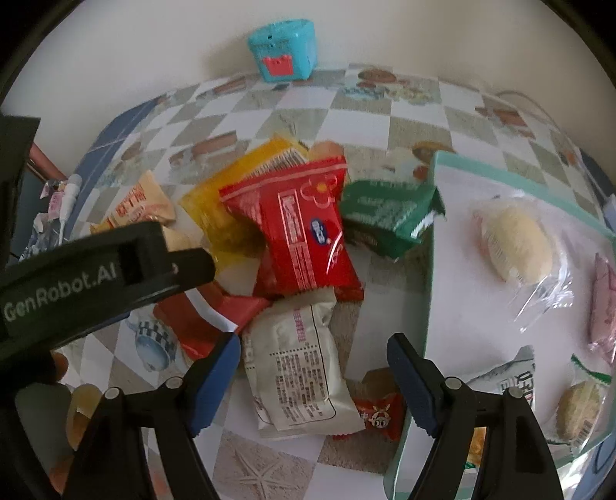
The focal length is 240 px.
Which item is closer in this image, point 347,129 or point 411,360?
point 411,360

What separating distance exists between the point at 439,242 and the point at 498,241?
0.04 m

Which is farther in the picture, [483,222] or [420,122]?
[420,122]

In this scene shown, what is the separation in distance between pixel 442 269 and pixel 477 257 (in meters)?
0.03

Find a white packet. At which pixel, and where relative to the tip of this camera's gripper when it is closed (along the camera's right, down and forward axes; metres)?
(300, 357), offset (-0.007, 0.009, -0.011)

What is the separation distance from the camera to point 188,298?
12.6cm

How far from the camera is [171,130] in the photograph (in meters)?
0.26

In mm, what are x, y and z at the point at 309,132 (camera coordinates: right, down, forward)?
(-3, -136, 203)

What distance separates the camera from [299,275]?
11.9cm

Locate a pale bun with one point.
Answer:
(516, 242)

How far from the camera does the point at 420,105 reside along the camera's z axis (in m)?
0.20

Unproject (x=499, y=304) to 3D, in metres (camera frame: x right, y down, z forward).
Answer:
(0.131, 0.023, 0.126)

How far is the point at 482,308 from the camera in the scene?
12.8cm

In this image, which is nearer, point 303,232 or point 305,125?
point 303,232

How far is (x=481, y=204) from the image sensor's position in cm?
15.1

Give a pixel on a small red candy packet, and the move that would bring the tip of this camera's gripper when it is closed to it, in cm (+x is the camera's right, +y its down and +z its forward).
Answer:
(379, 415), offset (3.5, 4.0, -2.4)

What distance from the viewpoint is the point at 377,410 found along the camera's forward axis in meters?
0.11

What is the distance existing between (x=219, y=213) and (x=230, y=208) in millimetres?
15

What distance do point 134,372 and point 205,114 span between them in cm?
32.7

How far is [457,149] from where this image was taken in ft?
0.58
